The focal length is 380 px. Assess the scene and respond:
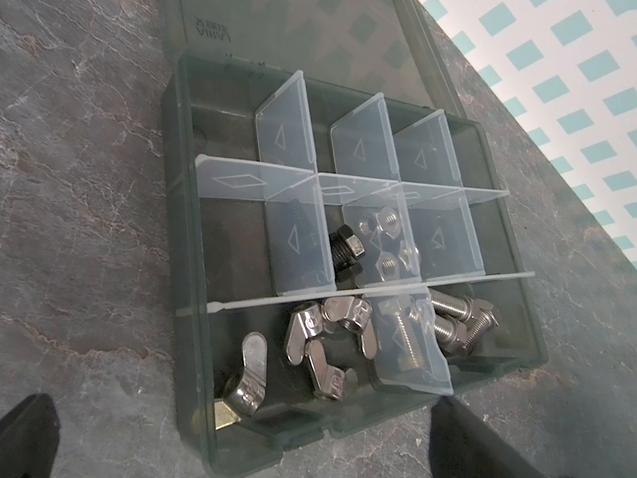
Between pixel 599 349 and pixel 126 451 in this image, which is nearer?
pixel 126 451

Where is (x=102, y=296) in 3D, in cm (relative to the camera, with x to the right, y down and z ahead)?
(-11.2, 2.8, 18.1)

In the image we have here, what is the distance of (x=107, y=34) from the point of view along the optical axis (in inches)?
8.14

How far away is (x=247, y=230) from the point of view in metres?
0.24

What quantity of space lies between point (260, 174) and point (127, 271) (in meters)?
0.09

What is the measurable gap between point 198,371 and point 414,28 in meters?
0.41

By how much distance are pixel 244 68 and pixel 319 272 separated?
12.1 cm

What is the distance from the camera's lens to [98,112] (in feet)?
0.64

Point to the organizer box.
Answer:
[185, 287]

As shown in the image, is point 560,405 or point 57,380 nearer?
point 57,380

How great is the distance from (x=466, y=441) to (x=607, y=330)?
58.9cm

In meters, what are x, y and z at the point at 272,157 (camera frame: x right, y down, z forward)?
(-0.032, -0.052, 0.250)

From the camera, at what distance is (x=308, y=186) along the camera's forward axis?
221 millimetres

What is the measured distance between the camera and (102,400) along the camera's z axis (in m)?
0.17

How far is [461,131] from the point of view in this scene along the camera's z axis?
38.3 centimetres

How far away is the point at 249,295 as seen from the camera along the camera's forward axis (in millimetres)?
237

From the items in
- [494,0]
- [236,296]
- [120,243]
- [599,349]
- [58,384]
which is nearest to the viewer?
[58,384]

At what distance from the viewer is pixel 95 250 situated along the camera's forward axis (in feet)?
0.59
